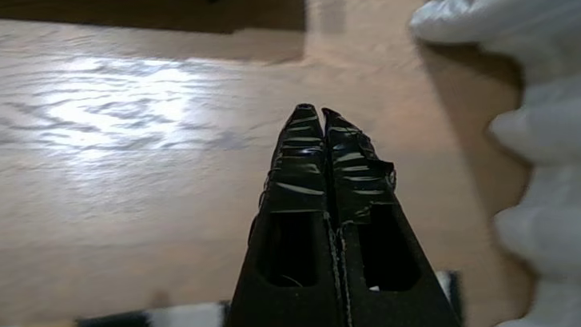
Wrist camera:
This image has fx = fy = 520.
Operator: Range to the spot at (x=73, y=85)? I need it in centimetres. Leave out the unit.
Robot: 68.6
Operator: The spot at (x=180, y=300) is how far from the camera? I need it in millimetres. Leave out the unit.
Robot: 707
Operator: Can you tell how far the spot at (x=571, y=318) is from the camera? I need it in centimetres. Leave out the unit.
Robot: 80.7
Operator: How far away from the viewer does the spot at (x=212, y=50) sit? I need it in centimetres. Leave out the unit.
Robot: 75.7
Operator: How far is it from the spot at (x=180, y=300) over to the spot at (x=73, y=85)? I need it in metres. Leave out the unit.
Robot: 0.328
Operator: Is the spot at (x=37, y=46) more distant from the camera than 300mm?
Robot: Yes.
